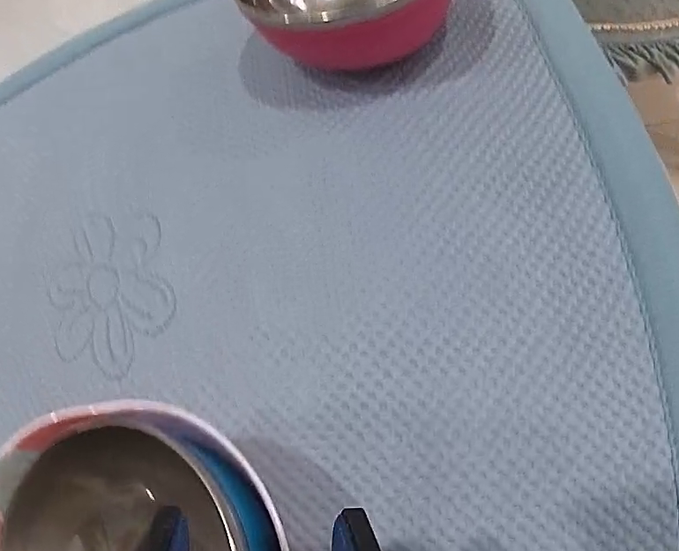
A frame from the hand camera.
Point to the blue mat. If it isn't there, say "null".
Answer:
column 336, row 248
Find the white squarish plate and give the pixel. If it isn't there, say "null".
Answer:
null
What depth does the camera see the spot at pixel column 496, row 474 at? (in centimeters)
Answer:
19.6
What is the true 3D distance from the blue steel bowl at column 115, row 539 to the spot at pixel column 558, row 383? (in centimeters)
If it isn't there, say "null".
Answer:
17.4
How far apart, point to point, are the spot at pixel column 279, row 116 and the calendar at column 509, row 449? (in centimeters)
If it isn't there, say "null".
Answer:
null
